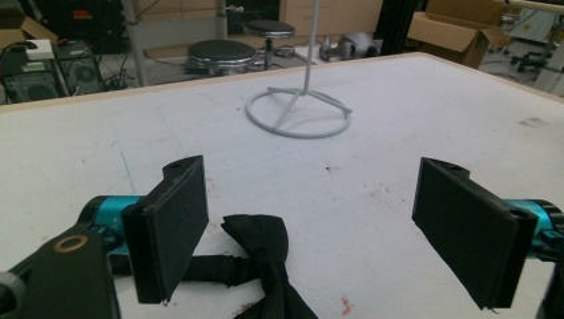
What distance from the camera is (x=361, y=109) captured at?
0.408 meters

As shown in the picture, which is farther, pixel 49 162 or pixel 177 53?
pixel 177 53

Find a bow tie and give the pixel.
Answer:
(269, 259)

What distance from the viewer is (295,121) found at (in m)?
0.365

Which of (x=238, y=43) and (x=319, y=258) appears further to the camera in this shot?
(x=238, y=43)

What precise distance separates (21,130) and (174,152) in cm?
16.6

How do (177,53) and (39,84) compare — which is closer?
(39,84)

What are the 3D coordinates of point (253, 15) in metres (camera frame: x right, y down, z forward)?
(-0.232, -1.161, 2.311)

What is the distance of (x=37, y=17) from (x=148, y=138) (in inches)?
104.35

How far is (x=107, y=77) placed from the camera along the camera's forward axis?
6.512 feet

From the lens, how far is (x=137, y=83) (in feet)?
6.233

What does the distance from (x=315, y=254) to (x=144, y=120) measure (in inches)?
10.07

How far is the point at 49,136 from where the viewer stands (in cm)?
29.8

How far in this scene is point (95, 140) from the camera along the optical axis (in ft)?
0.978

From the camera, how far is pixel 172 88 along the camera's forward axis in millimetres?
427

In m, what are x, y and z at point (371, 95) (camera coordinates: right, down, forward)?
(0.140, -0.101, 0.453)

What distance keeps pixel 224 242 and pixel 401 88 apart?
1.353 feet

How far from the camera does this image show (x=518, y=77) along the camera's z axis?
8.959 ft
